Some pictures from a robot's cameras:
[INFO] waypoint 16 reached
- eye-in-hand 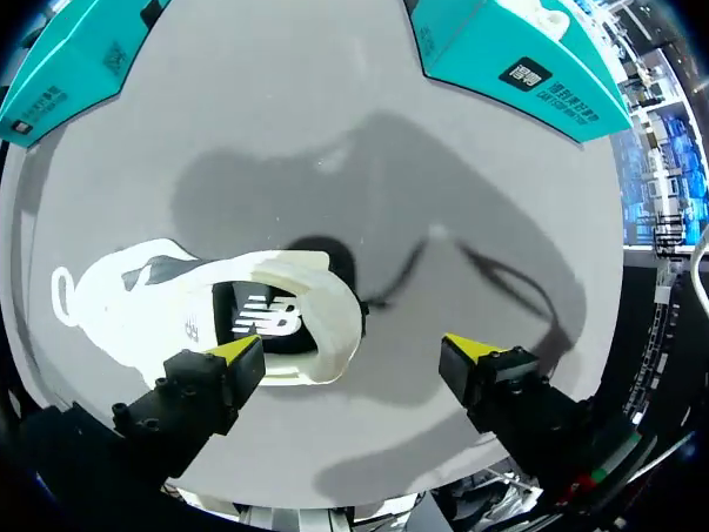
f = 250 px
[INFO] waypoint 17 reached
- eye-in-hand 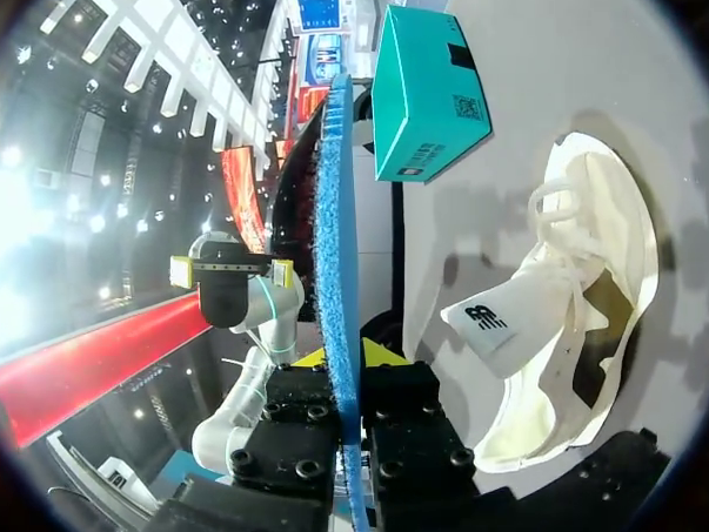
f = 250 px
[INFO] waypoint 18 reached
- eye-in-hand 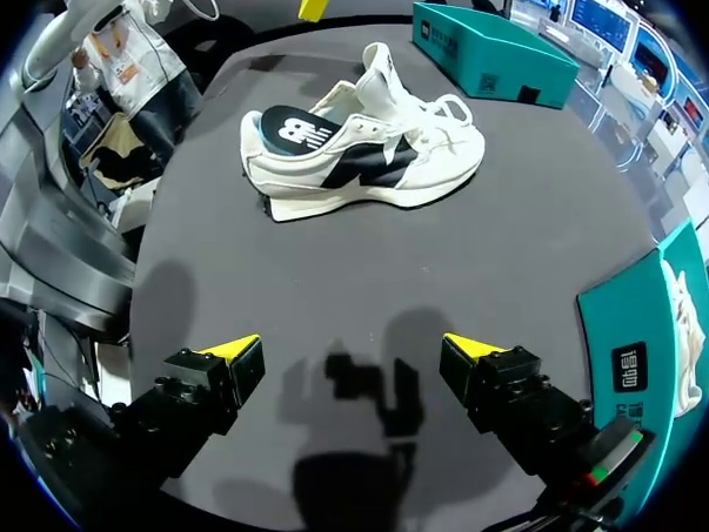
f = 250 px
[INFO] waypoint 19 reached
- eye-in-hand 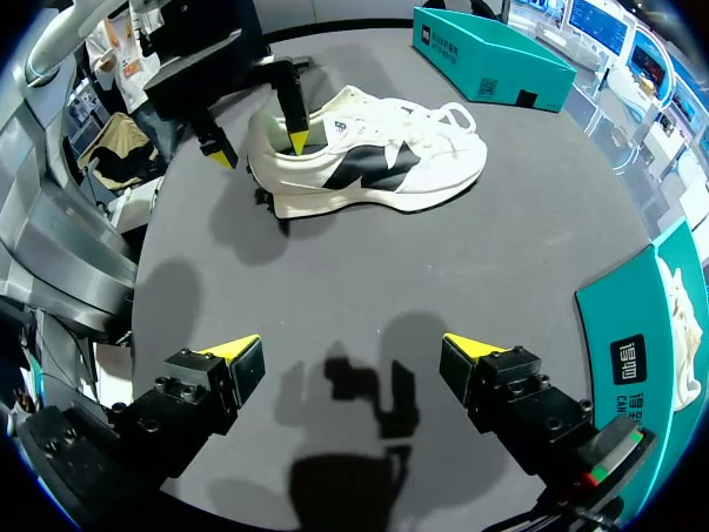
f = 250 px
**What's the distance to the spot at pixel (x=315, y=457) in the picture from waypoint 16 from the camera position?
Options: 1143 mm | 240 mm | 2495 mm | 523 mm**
240 mm

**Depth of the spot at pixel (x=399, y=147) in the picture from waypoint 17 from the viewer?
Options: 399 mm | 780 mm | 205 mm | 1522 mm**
399 mm

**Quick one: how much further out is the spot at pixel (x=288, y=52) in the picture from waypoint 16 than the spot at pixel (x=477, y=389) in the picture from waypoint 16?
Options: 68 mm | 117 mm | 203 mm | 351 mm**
117 mm

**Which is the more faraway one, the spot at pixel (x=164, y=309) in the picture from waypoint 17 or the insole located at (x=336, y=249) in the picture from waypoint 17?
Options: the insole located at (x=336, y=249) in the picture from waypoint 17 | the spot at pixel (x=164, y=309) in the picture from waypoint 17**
the spot at pixel (x=164, y=309) in the picture from waypoint 17

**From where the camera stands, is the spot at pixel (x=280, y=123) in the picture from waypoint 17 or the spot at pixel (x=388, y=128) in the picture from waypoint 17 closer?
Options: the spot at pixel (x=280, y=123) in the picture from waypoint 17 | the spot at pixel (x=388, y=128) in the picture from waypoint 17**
the spot at pixel (x=388, y=128) in the picture from waypoint 17

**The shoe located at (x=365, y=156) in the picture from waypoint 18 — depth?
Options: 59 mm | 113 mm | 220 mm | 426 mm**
220 mm

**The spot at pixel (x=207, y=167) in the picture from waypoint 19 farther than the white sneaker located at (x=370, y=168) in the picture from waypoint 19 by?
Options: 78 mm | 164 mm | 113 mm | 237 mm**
113 mm

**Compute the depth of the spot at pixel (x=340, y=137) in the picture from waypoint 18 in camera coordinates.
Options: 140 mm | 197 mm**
197 mm

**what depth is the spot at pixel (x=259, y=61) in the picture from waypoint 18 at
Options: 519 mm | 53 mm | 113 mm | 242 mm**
519 mm

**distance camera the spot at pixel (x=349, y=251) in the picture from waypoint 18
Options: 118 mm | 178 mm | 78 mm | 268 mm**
268 mm

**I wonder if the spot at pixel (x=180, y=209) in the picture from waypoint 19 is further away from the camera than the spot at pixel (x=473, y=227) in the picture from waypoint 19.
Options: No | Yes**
Yes

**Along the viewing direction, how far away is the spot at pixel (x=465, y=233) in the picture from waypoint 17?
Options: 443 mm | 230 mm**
443 mm

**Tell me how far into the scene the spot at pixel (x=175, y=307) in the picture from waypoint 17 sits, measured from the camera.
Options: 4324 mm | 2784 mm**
4324 mm

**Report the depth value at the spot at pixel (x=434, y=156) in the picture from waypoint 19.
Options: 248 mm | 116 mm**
248 mm

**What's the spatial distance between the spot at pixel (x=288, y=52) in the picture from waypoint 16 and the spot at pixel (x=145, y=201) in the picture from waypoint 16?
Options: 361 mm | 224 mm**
224 mm

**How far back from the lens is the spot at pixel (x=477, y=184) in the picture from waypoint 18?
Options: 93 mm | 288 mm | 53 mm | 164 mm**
288 mm

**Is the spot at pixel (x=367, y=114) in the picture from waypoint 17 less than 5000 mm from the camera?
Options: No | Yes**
Yes

